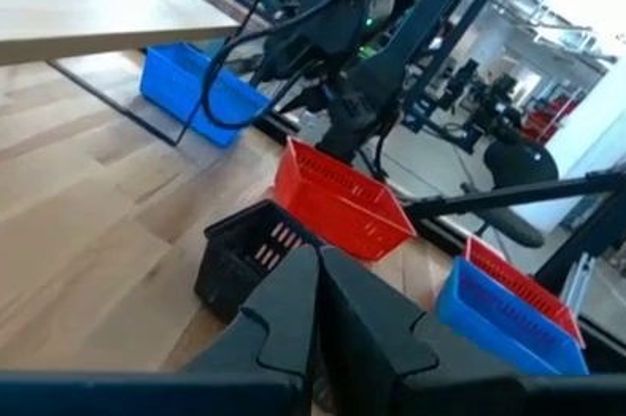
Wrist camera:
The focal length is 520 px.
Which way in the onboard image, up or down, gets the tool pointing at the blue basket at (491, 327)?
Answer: Down, in the image.
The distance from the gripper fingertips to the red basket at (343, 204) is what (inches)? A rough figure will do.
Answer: approx 17 inches
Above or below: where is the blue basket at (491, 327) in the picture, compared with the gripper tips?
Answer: The blue basket at (491, 327) appears below the gripper tips in the picture.
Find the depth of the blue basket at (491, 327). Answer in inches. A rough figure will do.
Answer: 19 inches, roughly.
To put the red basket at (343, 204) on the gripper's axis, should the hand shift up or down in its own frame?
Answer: The gripper should go down.
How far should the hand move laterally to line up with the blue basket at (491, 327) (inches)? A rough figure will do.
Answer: 7 inches to the right, approximately.
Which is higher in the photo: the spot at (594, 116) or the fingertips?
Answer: The spot at (594, 116) is higher in the photo.
